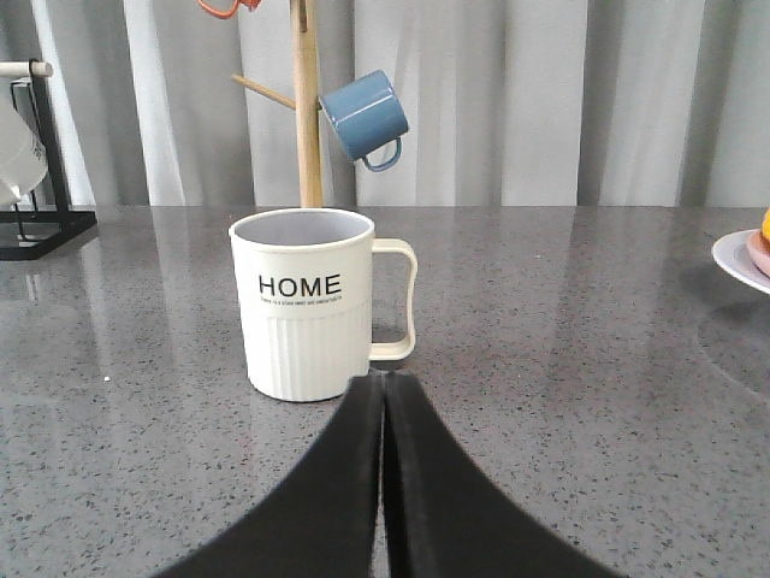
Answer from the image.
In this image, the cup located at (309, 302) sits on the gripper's left.
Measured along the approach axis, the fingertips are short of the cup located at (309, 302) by eight inches.
